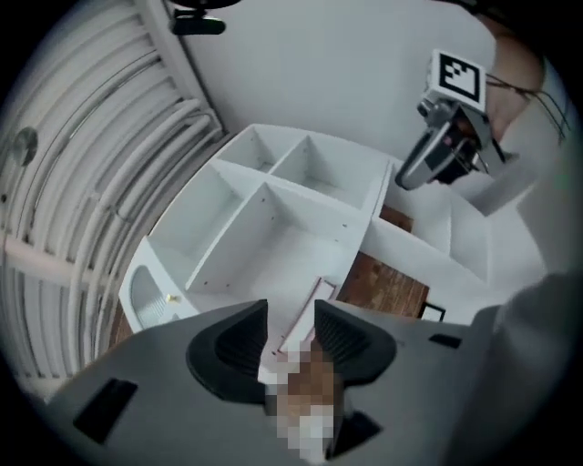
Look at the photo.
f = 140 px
Of the point at (270,279) and the point at (301,193), which is a longer way from the camera?
The point at (270,279).
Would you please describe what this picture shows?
A fisheye view shows a dark gripper holding a slim, pale item with reddish edges in front of a mostly empty white shelf unit, with another gripper carrying a marker cube at the upper right.
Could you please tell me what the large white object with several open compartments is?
A shelf unit
Of the book located at (303,313) and the point at (330,215), which has the smaller depth?
The book located at (303,313).
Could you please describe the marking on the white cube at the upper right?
It has a black and white square pattern, like a fiducial marker.
Find the depth of the point at (379,258).
About 467 millimetres.
